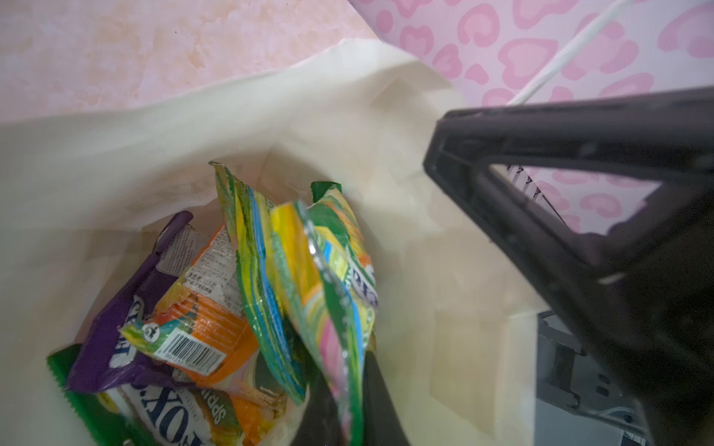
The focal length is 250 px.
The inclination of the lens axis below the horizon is 66°.
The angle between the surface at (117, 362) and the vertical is 60°.
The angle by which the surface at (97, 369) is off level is 51°.
